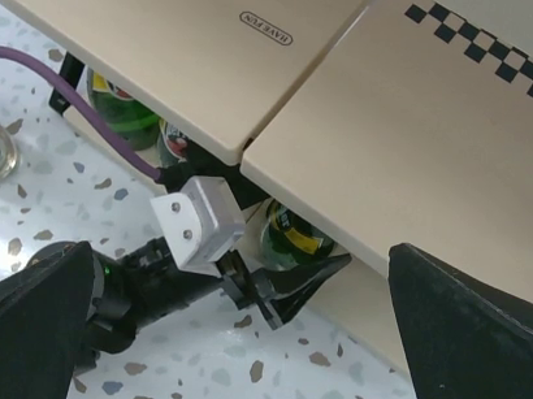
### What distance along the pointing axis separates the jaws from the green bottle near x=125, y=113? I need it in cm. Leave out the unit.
27.1

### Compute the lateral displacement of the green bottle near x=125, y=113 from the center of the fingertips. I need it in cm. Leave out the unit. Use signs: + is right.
-10.7

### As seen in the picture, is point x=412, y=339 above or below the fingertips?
below

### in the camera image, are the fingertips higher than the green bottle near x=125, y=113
no

